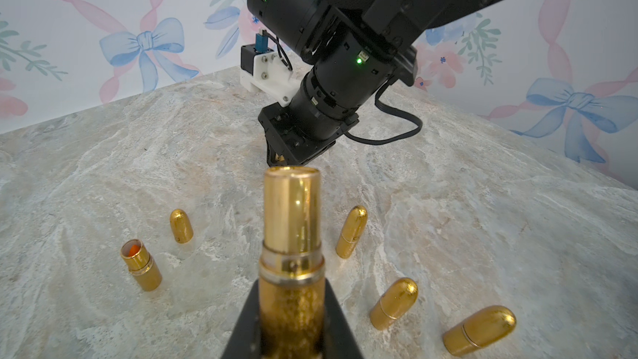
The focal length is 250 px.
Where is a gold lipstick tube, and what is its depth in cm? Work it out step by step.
Location: (293, 271)
Edge pixels: (259, 265), (324, 265)
Size in the image = 324 - 259 = 65 px
Physical size ≈ 1.7 cm
Distance from the camera = focal length * physical size / size in the image = 250 * 1.7 / 65 = 6.5 cm
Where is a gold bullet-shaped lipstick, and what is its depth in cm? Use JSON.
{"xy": [490, 324], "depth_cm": 18.4}
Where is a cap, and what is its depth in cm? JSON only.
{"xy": [397, 300], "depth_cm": 19.5}
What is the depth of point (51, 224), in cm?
27.2
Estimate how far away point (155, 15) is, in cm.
44.4
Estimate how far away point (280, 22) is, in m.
0.191
